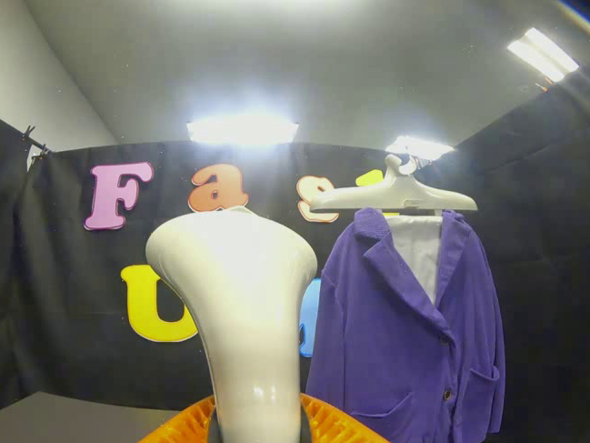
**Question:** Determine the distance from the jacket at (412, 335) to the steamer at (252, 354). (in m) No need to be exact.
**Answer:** My estimate is 0.43 m.

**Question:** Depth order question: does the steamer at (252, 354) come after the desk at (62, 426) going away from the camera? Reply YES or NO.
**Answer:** NO

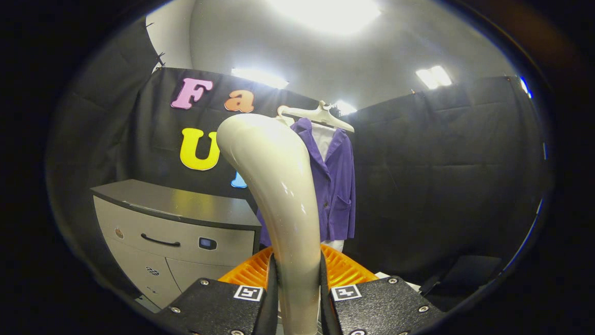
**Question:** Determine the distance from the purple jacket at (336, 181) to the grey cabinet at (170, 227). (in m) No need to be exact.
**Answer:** My estimate is 0.63 m.

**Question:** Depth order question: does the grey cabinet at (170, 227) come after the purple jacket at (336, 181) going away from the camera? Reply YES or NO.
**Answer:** NO

